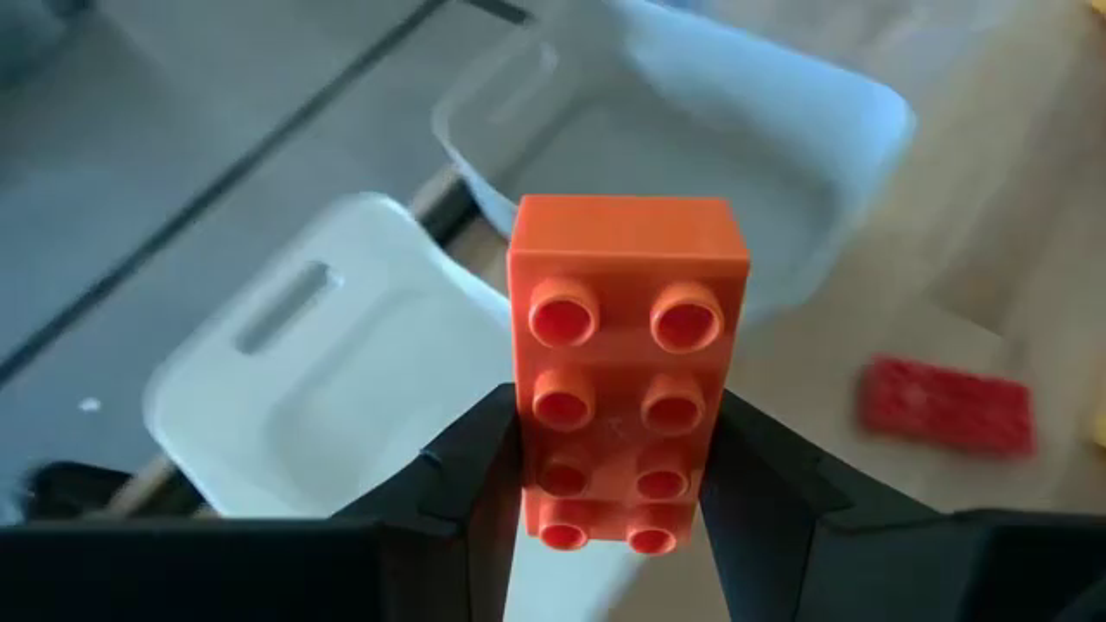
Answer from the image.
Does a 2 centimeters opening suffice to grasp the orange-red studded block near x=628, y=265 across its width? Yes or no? no
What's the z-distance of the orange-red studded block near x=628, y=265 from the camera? 7.3 centimeters
